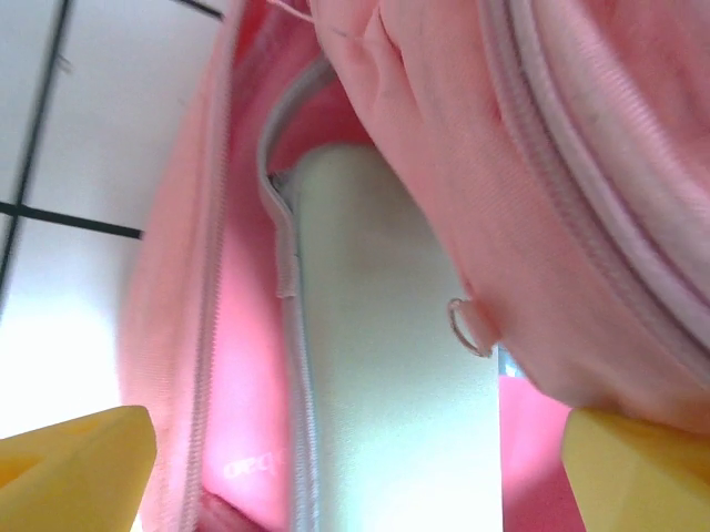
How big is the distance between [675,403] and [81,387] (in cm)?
17.9

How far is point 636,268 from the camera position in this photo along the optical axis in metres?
0.060

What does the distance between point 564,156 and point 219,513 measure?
0.600 ft

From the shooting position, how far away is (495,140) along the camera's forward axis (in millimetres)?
73

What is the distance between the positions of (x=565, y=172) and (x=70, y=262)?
0.545 ft

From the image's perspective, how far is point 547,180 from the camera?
6.5cm

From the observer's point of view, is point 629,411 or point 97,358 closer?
point 629,411

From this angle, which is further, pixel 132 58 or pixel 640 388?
pixel 132 58

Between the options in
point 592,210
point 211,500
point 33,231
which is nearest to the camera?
point 592,210

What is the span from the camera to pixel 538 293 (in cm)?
7.7

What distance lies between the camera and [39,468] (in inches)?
2.64

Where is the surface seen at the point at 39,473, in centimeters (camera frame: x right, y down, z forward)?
(-4.7, 3.1, 6.5)

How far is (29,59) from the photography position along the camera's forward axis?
15.5 centimetres

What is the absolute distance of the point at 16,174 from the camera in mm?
153

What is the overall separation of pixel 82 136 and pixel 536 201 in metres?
0.165

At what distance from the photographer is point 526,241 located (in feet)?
0.241

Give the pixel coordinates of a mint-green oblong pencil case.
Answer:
(388, 366)

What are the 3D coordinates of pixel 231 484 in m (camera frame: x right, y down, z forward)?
(-0.050, 0.089, 0.179)
